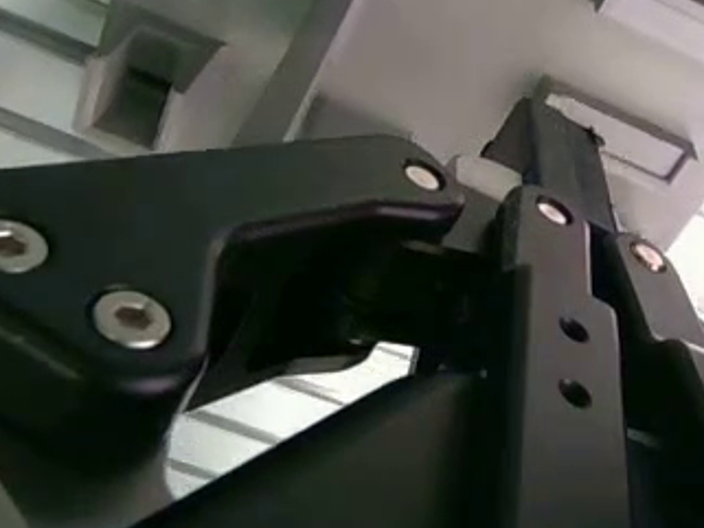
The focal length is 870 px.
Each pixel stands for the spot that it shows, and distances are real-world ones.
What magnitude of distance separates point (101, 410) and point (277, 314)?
3.8 centimetres

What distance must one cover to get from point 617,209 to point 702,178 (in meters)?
0.033

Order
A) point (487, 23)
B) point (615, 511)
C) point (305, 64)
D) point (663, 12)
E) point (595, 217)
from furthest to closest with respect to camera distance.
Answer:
point (487, 23) > point (663, 12) > point (305, 64) > point (595, 217) > point (615, 511)

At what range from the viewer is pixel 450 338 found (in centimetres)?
11.2

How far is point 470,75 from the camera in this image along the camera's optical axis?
28.9 cm

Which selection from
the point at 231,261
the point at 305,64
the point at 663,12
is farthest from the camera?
the point at 663,12

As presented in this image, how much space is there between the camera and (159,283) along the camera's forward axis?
0.082 m

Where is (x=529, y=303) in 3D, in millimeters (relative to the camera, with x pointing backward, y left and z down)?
(-96, -20, 4)

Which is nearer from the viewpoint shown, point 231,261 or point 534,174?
point 231,261

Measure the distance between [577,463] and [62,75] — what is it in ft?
0.947

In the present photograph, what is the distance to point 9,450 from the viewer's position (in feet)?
0.250

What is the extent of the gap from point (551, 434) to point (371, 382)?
321mm

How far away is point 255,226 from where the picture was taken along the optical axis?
0.312 ft

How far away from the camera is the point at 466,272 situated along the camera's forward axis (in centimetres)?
11.6

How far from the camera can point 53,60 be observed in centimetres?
32.0

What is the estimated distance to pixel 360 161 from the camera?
0.114 meters

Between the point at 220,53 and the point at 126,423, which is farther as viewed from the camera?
the point at 220,53

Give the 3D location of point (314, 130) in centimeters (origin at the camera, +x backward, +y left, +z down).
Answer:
(-31.0, 1.3, -4.7)

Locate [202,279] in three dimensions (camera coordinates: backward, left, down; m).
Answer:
(-0.085, 0.014, 0.001)

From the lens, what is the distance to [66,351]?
0.238 ft

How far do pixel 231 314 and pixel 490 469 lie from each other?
3.8 cm
